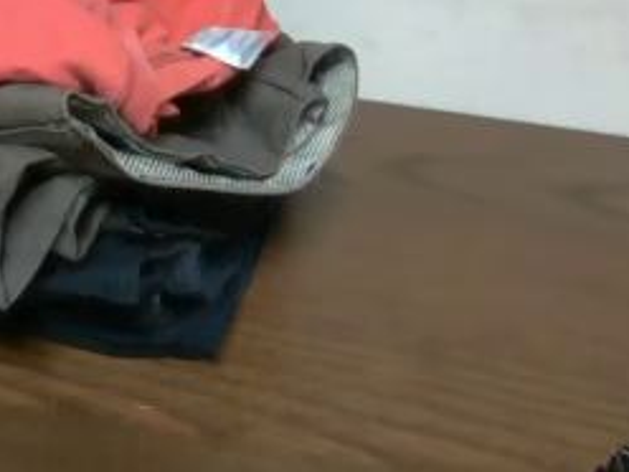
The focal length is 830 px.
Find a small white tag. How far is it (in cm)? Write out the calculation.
Position in the image: (232, 46)
Opposite edges: (183, 44), (259, 50)
Span in the image = sqrt((259 - 183)**2 + (50 - 44)**2) = 76 px
Actual span ~ 3.5 cm
Depth = focal length * actual span / span in the image = 830 * 3.5 / 76 = 38.2 cm
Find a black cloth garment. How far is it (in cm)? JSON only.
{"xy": [140, 300], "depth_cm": 32.5}
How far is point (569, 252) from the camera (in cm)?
45.9
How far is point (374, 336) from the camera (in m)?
0.380
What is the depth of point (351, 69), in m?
0.401
